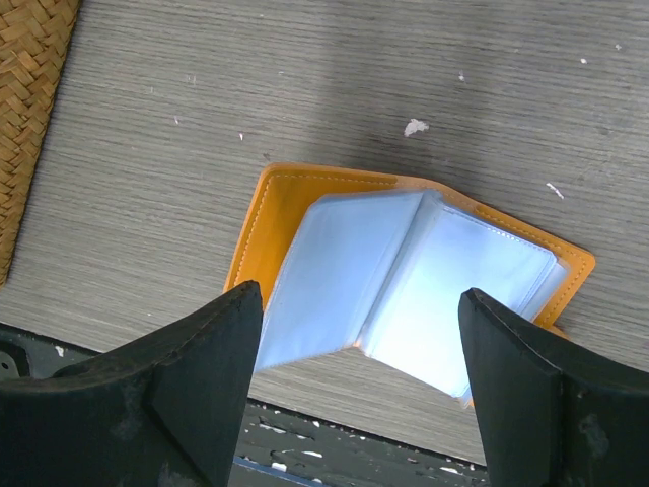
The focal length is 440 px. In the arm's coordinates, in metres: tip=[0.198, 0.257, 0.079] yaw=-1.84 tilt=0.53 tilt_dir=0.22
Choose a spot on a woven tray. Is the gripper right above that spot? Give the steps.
Woven tray: at (3, 38)
Spot straight below the gripper: (389, 243)
Gap right in the image ≈ -0.156 m
Gap up in the image ≈ 0.081 m
Image right, in the arm's axes = (cos(yaw), sin(yaw)) = (cos(-1.84), sin(-1.84)) = (-0.266, -0.964)
Image up, in the arm's axes = (-sin(yaw), cos(yaw)) = (0.964, -0.266)
Move = gap right × image right + gap up × image up = -0.156 × (-0.266, -0.964) + 0.081 × (0.964, -0.266) = (0.120, 0.129) m
Target = tip + move = (0.198, 0.257) + (0.120, 0.129) = (0.318, 0.386) m
Distance to move = √(0.120² + 0.129²) = 0.176 m
Lined up (within 0.02 m)? 0.176 ≥ 0.02, so no
